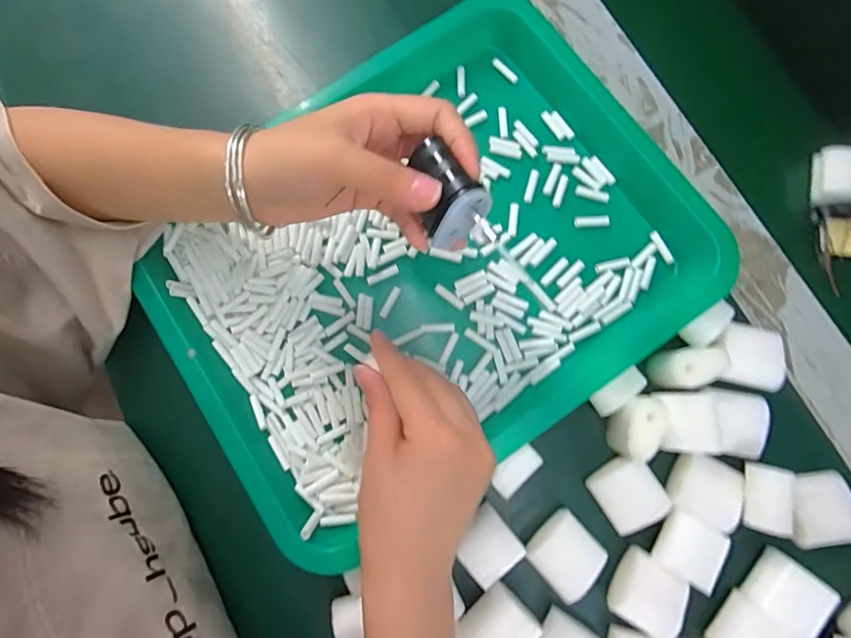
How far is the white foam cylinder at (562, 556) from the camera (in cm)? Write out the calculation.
Endpoints: (539, 528), (593, 586)
True size ≈ 4.7 cm
Size in pixels = √((593 − 539)² + (586 − 528)²) = 79 px
Focal length ≈ 470 px
Distance from the camera = focal length × true size ÷ size in pixels = 470 × 4.7 ÷ 79 = 28.0 cm
